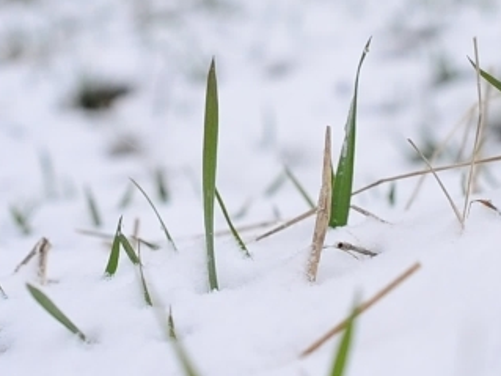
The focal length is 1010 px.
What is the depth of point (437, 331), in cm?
22.4
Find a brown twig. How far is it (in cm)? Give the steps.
Location: (362, 309)
Edges: (300, 356), (420, 265)
Span in the image = √((420 − 300)² + (356 − 265)²) = 151 px
Actual span ≈ 3.5 cm
Distance from the camera = focal length × actual span ÷ span in the image = 1010 × 3.5 ÷ 151 = 23.4 cm
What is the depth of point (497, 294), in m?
0.231
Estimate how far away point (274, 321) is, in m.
0.254
